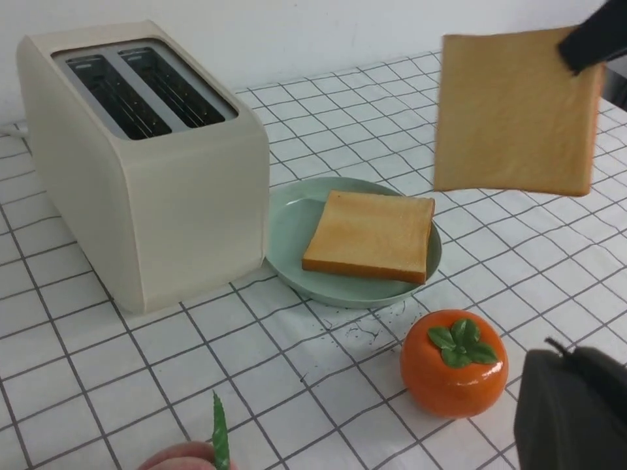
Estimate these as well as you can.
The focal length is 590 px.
Depth estimate for the spot at (205, 121), please. No need to be exact. Tell me briefly.
Answer:
Around 464 mm.
How far back from the lens is the spot at (116, 126)? No need to be exact. Tell me briefly.
Answer:
Roughly 409 mm from the viewpoint.
I'm checking: the spot at (304, 417) further than 200 mm from the camera?
Answer:
Yes
How far away from the viewer does the spot at (243, 169) sit? No need to be exact. Tell me briefly.
Answer:
About 446 mm from the camera.
Taking 300 mm as the threshold, is the spot at (21, 173) beyond it from the camera?
Answer:
Yes
The spot at (603, 348): more than 200 mm from the lens or not?
Answer:
Yes
